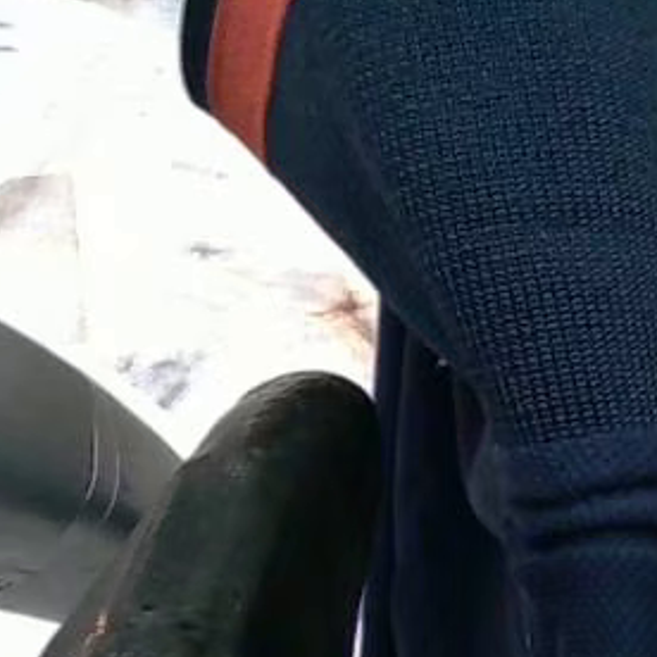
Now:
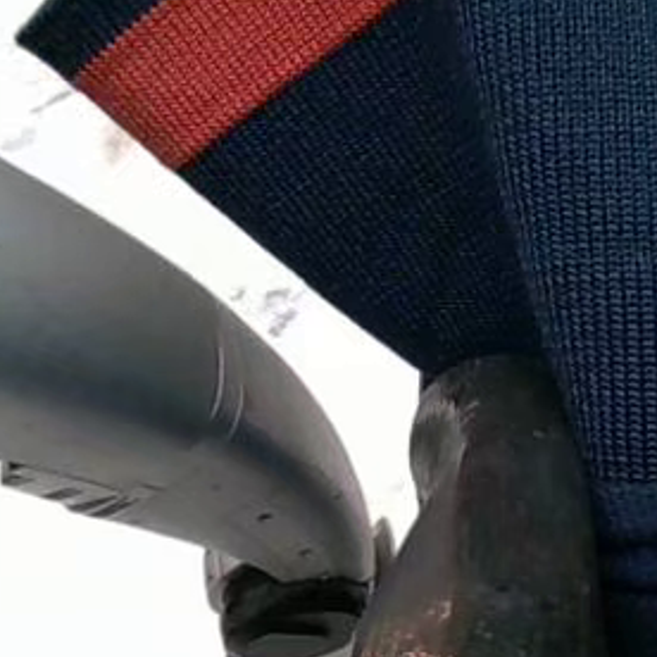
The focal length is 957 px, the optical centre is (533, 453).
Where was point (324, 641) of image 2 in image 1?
out of view
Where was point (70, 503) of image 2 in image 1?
out of view
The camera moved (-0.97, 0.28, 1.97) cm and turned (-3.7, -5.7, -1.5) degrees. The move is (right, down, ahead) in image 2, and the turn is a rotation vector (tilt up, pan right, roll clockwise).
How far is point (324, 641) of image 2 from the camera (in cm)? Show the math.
Same point in image 1: out of view, so can't triangulate
Depth by eye ≈ 48.1 cm
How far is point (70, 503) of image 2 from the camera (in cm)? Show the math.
Same point in image 1: out of view, so can't triangulate
Depth by eye ≈ 33.9 cm
